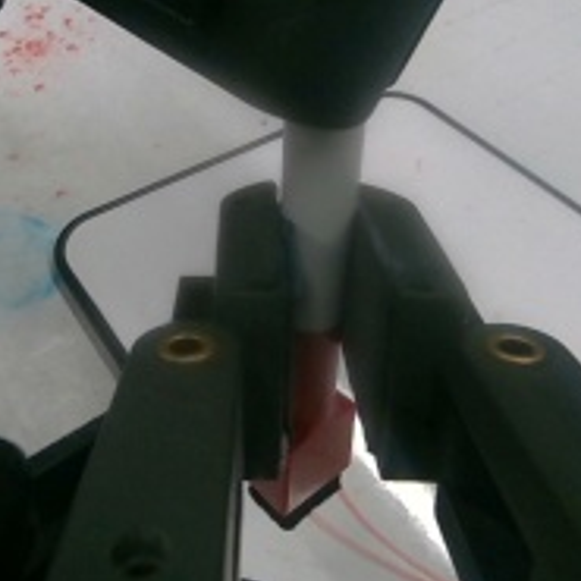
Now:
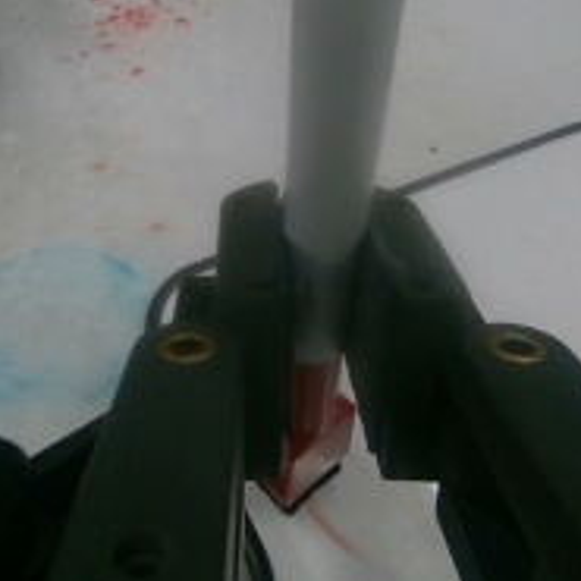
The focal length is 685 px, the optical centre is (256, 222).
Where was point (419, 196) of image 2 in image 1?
[249, 154]
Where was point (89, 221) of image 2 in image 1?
[9, 194]
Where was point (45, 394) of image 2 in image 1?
out of view
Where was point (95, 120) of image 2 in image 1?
[8, 125]
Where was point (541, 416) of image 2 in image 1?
on the gripper
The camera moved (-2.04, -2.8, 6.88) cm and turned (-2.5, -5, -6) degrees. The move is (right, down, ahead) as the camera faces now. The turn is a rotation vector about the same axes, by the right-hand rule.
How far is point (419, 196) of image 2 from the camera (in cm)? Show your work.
In image 1: (249, 154)
Lens distortion: small
With the camera's turn undone = (249, 154) rotated by (2.5, 5, 6) degrees = (318, 126)
Parallax in x = 318 − 419 = -101 px
Pixels from centre = 318 − 256 = 62 px
Depth = (focal length × move right − pixels from centre × move ahead) ÷ parallax = (685 × (-2.04) − 62 × 6.88) ÷ (-101) = (-1397.4 − 426.56) ÷ (-101) = -1823.96 ÷ (-101) = 18.1 cm
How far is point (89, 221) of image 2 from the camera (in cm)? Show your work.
In image 1: (9, 194)
Lens distortion: small
With the camera's turn undone = (9, 194) rotated by (2.5, 5, 6) degrees = (80, 143)
Parallax in y = 143 − 221 = -78 px
Pixels from centre = 143 − 222 = -79 px
Depth = (focal length × move down − pixels from centre × move ahead) ÷ parallax = (685 × (-2.8) − (-79) × 6.88) ÷ (-78) = (-1918 − (-543.52)) ÷ (-78) = -1374.48 ÷ (-78) = 17.6 cm
